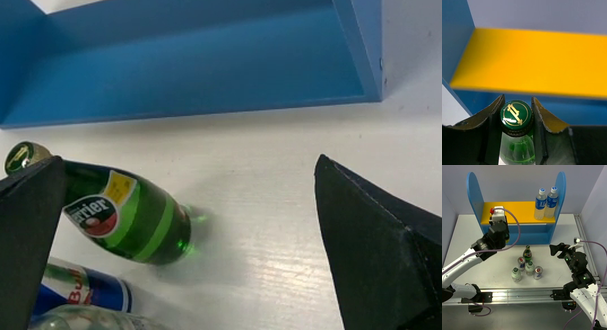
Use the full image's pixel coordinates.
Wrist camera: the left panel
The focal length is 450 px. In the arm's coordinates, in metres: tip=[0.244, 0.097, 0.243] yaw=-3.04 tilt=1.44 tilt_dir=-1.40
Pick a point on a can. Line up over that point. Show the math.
Can: pixel (84, 286)
Spot straight below the gripper: (350, 288)
Offset right in the picture ≈ -0.192 m
Offset up in the picture ≈ 0.004 m
Picture right, in the arm's axes = (cos(yaw), sin(yaw)) = (cos(-3.04), sin(-3.04)) = (-0.995, -0.101)
Picture up, in the arm's axes = (-sin(yaw), cos(yaw)) = (0.101, -0.995)
Move = offset right * picture right + offset up * picture up = -0.192 * (-0.995, -0.101) + 0.004 * (0.101, -0.995) = (0.191, 0.015) m
New position = tip + move = (0.244, 0.097) + (0.191, 0.015) = (0.435, 0.112) m
Length of the move = sqrt(0.191^2 + 0.015^2) = 0.192 m
Lined up before moving (within 0.02 m)? 0.192 >= 0.02, so no
